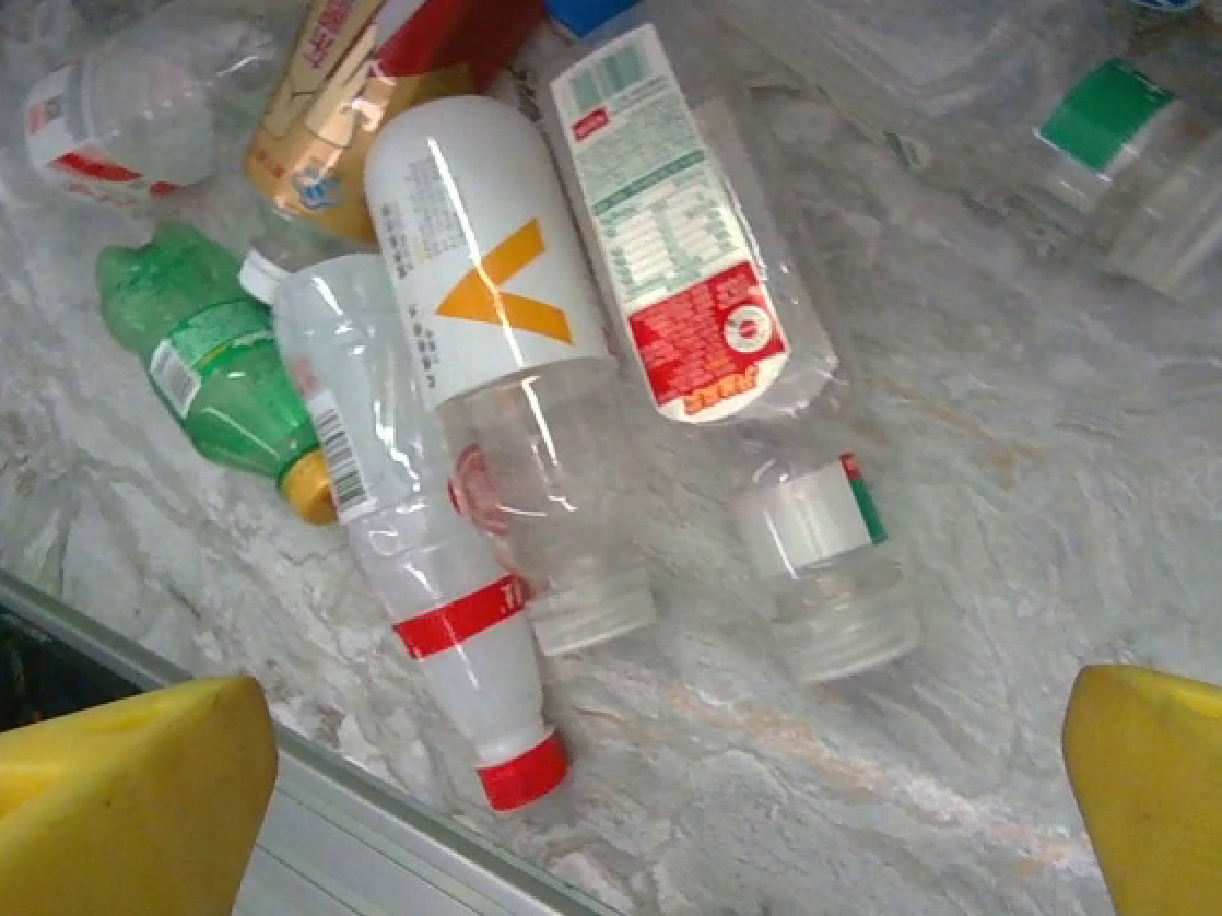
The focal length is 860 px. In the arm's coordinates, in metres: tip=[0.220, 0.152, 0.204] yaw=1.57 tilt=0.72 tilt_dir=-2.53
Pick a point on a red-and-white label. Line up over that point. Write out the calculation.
Red-and-white label: pixel (670, 217)
Where the gripper would land: (946, 570)
Gap right in the picture ≈ -0.060 m
Gap up in the picture ≈ 0.103 m
Picture right, in the arm's axes = (cos(yaw), sin(yaw)) = (cos(1.57), sin(1.57)) = (0.001, 1.000)
Picture up, in the arm's axes = (-sin(yaw), cos(yaw)) = (-1.000, 0.001)
Move = gap right · picture right + gap up · picture up = -0.060 · (0.001, 1.000) + 0.103 · (-1.000, 0.001) = (-0.103, -0.060) m
Goal = tip + move = (0.220, 0.152) + (-0.103, -0.060) = (0.117, 0.092) m
Length of the move = √((-0.103)² + (-0.060)²) = 0.119 m
Lined up to begin with (within 0.02 m)? 0.119 ≥ 0.02, so no
